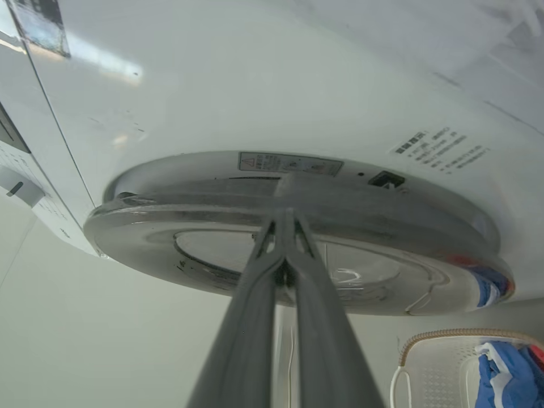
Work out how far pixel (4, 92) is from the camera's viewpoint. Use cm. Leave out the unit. 17
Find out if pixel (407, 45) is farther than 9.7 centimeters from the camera yes
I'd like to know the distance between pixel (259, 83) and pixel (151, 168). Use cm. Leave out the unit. 12
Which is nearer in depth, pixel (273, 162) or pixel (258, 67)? pixel (258, 67)
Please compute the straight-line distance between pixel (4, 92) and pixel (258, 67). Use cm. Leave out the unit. 17
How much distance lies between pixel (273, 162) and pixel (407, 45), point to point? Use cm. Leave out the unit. 11
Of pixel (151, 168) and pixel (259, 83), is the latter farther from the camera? no
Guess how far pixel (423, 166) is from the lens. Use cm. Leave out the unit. 19
